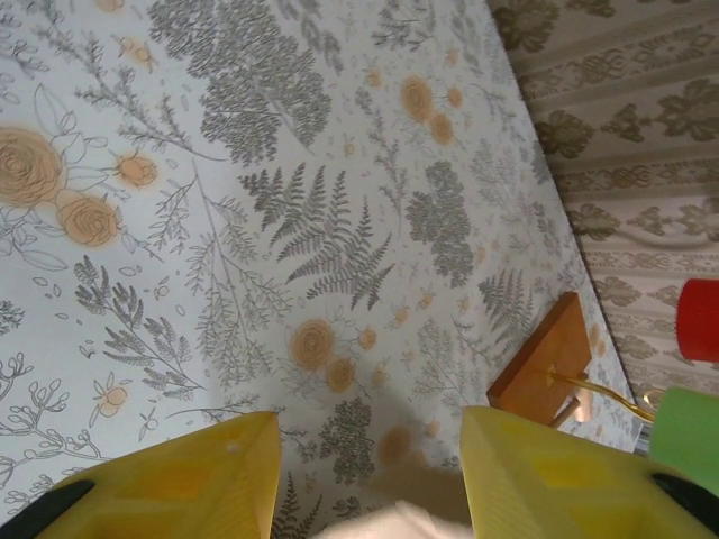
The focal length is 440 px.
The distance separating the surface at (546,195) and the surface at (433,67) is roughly 24.6 centimeters.
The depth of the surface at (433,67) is 41.0 centimeters.
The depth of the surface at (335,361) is 36.2 centimeters.
